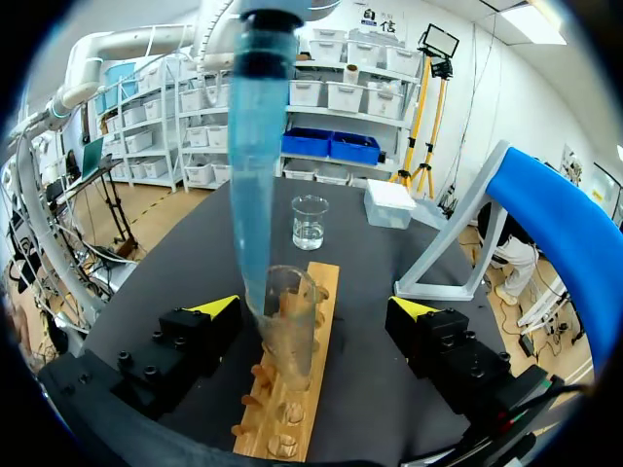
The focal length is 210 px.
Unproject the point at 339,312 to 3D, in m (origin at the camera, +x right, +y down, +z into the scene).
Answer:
(0.033, 0.122, 0.274)

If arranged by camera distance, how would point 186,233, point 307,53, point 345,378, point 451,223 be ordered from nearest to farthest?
1. point 345,378
2. point 451,223
3. point 186,233
4. point 307,53

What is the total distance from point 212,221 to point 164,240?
12.2cm

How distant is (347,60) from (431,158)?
140.2 cm

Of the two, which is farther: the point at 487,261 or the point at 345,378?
the point at 487,261

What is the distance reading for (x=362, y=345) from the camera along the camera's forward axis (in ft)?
0.76

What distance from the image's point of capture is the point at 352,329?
25.2 centimetres

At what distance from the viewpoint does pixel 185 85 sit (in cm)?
173.3

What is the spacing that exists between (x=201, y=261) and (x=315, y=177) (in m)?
1.64

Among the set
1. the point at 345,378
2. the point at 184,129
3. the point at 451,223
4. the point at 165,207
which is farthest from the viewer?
the point at 184,129

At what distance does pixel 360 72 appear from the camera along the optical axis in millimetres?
1376

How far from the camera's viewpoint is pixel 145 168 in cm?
207.8

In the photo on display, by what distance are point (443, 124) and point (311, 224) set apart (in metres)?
2.29

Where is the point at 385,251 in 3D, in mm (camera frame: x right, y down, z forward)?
(140, 48, 393)

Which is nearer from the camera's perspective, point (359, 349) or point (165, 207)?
point (359, 349)

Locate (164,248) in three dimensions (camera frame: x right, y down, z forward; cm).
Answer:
(-30.7, 4.3, 33.5)

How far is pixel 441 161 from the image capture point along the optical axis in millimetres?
1976

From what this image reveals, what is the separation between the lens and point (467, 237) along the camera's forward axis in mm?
1871

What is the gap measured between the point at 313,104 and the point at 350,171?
0.81 metres

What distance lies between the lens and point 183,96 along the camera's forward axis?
146.8 cm

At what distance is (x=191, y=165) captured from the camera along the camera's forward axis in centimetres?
207.7

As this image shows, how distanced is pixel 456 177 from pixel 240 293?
2561 millimetres

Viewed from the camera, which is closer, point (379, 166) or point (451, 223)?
point (451, 223)
